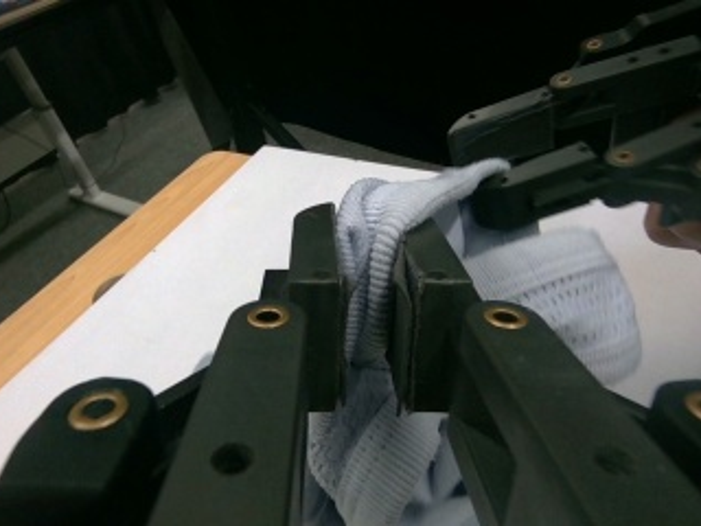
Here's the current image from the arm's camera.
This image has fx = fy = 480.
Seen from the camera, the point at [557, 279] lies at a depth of 12.8cm.
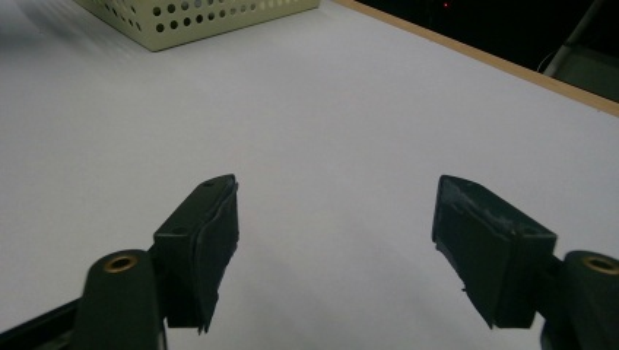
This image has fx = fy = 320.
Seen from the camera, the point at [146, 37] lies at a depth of 30.8cm.
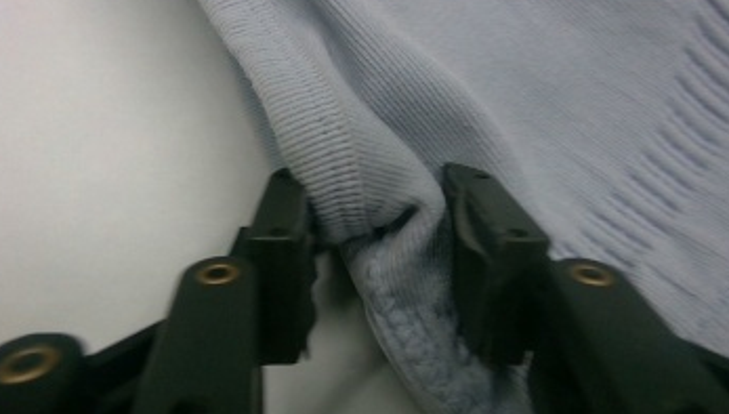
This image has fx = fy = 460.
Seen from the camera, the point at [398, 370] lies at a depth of 9.1cm.
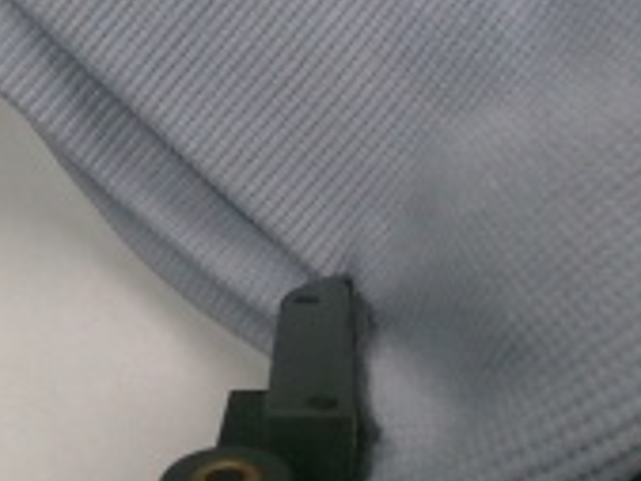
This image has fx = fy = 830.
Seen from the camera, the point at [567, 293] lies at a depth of 6.9cm.
